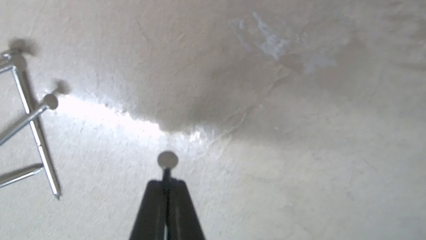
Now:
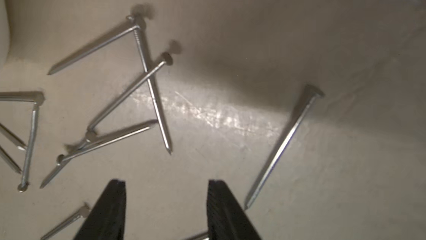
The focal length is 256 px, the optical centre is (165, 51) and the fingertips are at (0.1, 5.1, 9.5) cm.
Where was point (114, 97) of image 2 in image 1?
out of view
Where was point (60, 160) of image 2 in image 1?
out of view
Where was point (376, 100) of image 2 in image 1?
[247, 139]
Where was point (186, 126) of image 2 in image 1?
[75, 168]
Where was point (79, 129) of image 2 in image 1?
out of view
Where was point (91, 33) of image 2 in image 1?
out of view
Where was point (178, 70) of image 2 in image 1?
[65, 110]
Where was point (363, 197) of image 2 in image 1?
[239, 223]
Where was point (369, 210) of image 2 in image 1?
[244, 233]
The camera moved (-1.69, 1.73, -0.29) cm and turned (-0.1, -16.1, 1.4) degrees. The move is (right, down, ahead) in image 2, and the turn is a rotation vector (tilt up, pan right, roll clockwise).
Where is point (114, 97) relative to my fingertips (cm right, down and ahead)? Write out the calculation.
In image 1: out of view, so can't triangulate
Depth by eye ≈ 14.6 cm
Right of the camera = (x - centre x) × depth / focal length = (114 - 165) × 14.6 / 256 = -2.9 cm
Down from the camera = (y - centre y) × depth / focal length = (97 - 51) × 14.6 / 256 = 2.6 cm
From the fingertips = (right, down, depth) - fingertips = (-2.9, 2.6, 14.6) - (0.1, 5.1, 9.5) = (-3.0, -2.5, 5.1) cm
Would the fingertips close on that exact spot? no
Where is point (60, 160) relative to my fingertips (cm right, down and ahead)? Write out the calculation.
In image 1: out of view, so can't triangulate
Depth by eye ≈ 16.5 cm
Right of the camera ≈ -6.8 cm
Down from the camera ≈ 6.6 cm
From the fingertips = (right, down, depth) - fingertips = (-6.8, 6.6, 16.5) - (0.1, 5.1, 9.5) = (-6.9, 1.5, 7.0) cm
Would the fingertips close on that exact spot? no
